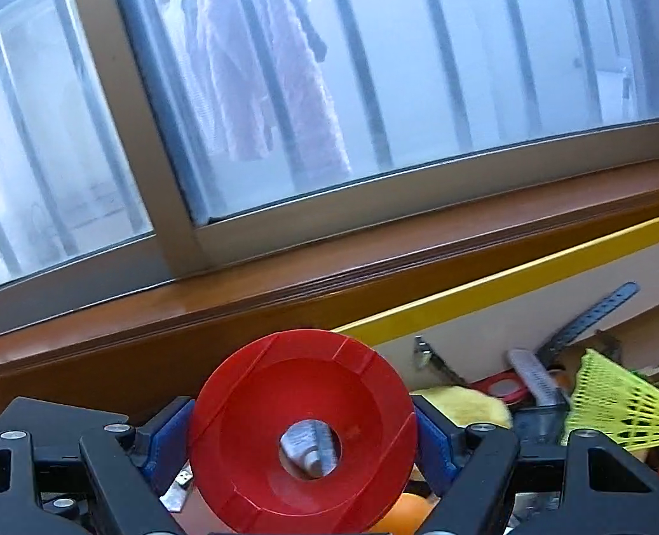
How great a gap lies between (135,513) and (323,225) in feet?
1.49

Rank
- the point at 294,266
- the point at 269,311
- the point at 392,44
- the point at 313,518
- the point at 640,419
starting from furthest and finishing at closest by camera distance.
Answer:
the point at 392,44
the point at 294,266
the point at 269,311
the point at 640,419
the point at 313,518

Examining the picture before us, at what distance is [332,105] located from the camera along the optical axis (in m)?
0.60

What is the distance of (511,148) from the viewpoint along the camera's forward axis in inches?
19.32

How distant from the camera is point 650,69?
52.2 cm

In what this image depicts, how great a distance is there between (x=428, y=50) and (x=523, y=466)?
1.977 ft

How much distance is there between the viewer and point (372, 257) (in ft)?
1.43

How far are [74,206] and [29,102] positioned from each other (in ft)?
0.56

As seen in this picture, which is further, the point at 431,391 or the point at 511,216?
the point at 511,216

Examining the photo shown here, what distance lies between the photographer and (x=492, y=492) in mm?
68

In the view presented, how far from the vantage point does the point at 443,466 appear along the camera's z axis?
9.6cm

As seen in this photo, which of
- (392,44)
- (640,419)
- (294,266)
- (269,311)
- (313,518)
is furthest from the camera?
(392,44)

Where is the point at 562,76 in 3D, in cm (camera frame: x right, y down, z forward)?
(34.3, -28.3, 59.8)

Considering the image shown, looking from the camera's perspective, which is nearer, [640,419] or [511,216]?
[640,419]

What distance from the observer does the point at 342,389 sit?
0.12 meters

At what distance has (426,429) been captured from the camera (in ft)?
0.36

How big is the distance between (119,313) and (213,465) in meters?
0.41

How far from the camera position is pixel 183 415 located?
4.45 inches

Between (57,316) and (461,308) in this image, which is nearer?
(461,308)

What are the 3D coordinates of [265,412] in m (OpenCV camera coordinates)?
(-0.017, 0.038, 0.121)

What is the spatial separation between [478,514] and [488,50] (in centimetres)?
65.0

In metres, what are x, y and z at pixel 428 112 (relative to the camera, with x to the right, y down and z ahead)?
(0.135, -0.211, 0.610)

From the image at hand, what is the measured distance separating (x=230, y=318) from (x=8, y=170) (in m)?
0.46
